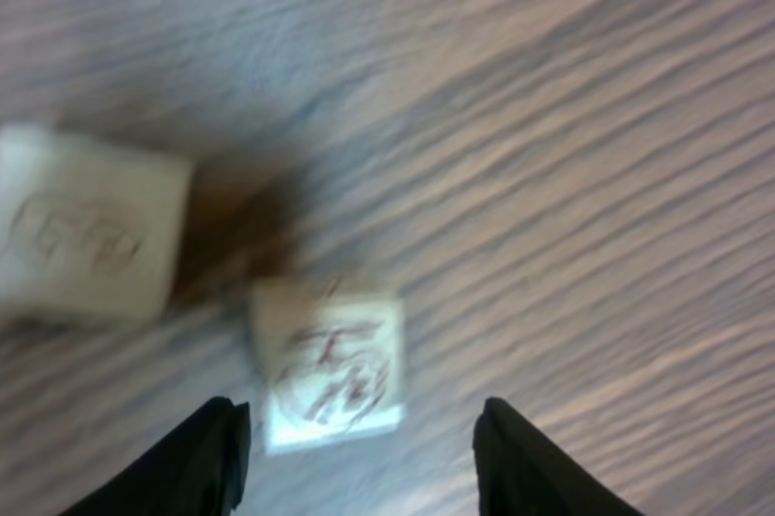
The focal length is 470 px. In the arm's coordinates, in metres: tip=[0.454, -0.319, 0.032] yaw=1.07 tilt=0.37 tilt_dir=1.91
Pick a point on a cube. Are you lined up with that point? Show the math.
Cube: pixel (88, 195)
Where the gripper would land: (335, 411)
Error right in the picture: about -0.045 m
Error up in the picture: about 0.046 m
Picture right, in the arm's axes = (cos(yaw), sin(yaw)) = (cos(1.07), sin(1.07)) = (0.480, 0.877)
Picture up, in the arm's axes = (-sin(yaw), cos(yaw)) = (-0.877, 0.480)
Move = error right * picture right + error up * picture up = -0.045 * (0.480, 0.877) + 0.046 * (-0.877, 0.480) = (-0.062, -0.017) m
New position = tip + move = (0.454, -0.319) + (-0.062, -0.017) = (0.392, -0.336) m
Distance to move = sqrt((-0.062)^2 + (-0.017)^2) = 0.064 m
Lined up (within 0.02 m)? 0.064 >= 0.02, so no
